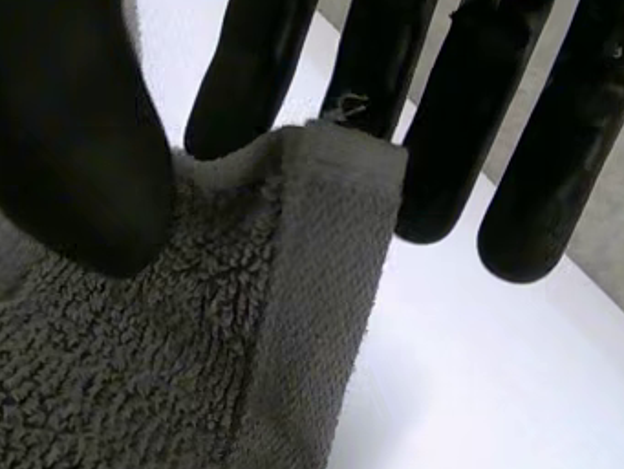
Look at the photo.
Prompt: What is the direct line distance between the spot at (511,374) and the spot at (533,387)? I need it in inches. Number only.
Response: 0.7

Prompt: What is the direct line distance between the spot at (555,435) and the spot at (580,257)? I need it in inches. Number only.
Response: 9.2

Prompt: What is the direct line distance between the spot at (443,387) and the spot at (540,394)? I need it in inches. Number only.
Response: 3.4

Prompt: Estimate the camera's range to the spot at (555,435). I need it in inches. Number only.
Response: 16.3

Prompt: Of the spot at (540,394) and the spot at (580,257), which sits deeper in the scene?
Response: spot at (580,257)

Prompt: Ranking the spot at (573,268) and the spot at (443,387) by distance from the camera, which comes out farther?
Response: spot at (573,268)

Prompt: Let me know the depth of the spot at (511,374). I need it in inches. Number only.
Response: 16.7

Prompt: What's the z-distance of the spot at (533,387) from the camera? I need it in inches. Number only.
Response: 17.0

